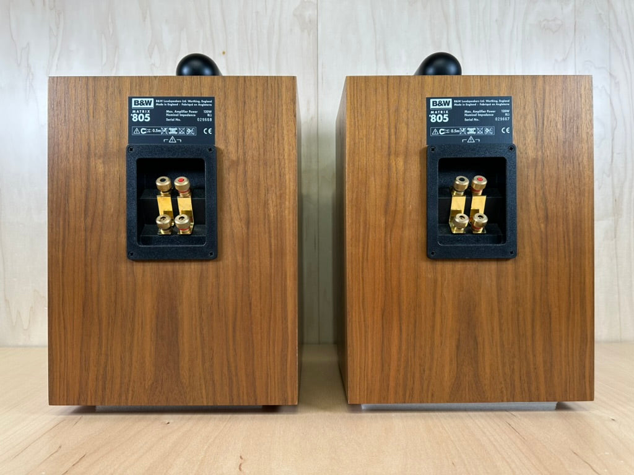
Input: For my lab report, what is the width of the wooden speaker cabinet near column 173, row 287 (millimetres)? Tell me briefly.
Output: Best guess: 270 mm.
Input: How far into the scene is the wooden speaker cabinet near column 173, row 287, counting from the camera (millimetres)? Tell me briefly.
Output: Close to 680 mm.
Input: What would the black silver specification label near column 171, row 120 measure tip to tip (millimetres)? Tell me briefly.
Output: Looks like 95 mm.
